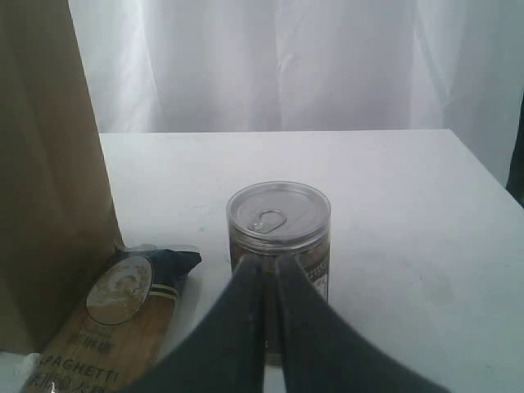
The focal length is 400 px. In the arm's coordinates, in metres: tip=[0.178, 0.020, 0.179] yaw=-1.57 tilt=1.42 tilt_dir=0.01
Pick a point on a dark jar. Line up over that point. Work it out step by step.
Dark jar: at (282, 228)
Going straight down, the gripper lands: below the picture
Gap right in the picture ≈ 0.013 m
Gap up in the picture ≈ 0.135 m
Picture right, in the arm's axes = (cos(yaw), sin(yaw)) = (cos(-1.57), sin(-1.57)) = (0.001, -1.000)
Picture up, in the arm's axes = (-sin(yaw), cos(yaw)) = (1.000, 0.001)
Move = gap right * picture right + gap up * picture up = 0.013 * (0.001, -1.000) + 0.135 * (1.000, 0.001) = (0.135, -0.013) m
Goal = tip + move = (0.178, 0.020) + (0.135, -0.013) = (0.313, 0.007) m
Length of the move = sqrt(0.135^2 + (-0.013)^2) = 0.136 m
Lined up to begin with (within 0.02 m)? 0.136 >= 0.02, so no
